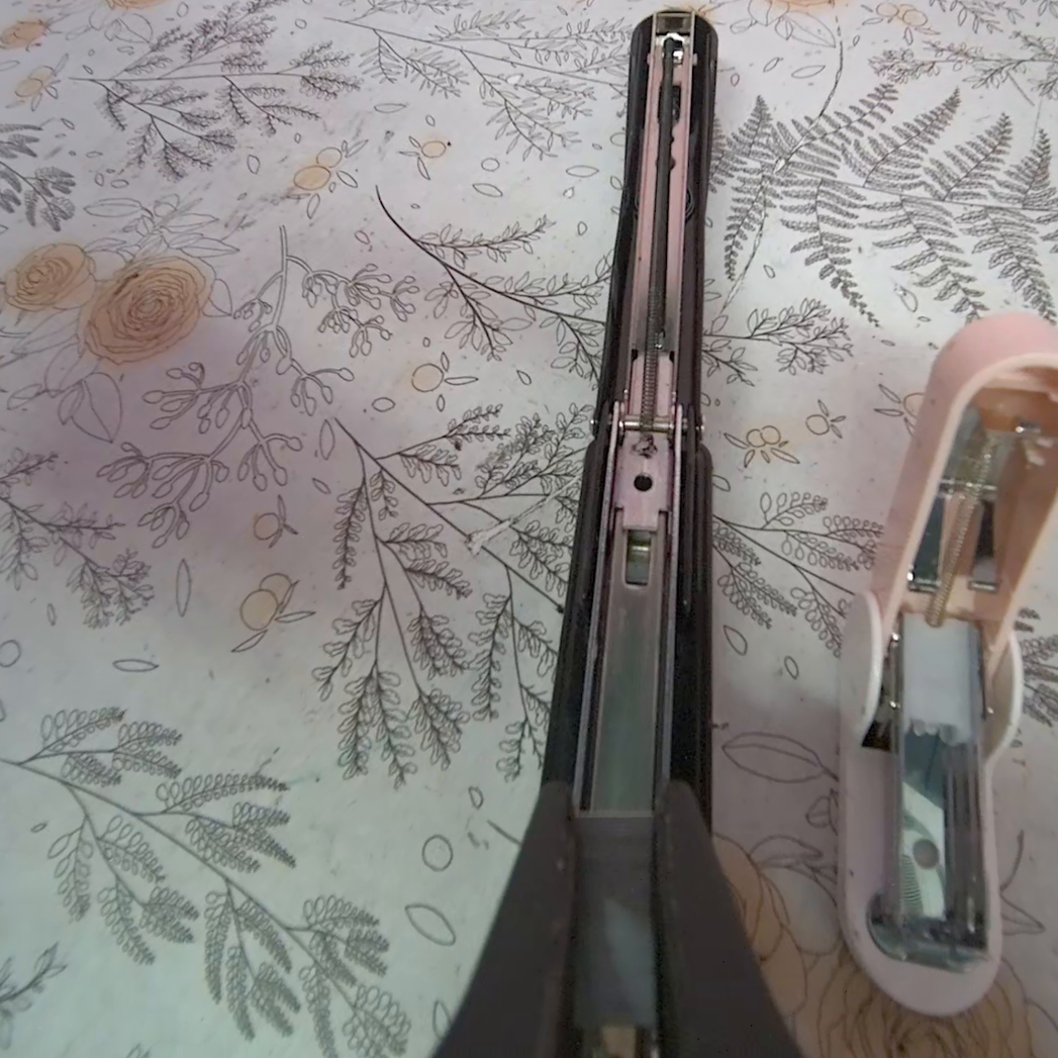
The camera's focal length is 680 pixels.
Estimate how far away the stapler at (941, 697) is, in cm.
11.1
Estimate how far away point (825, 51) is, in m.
0.25
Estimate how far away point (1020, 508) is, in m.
0.11
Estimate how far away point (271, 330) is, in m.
0.20
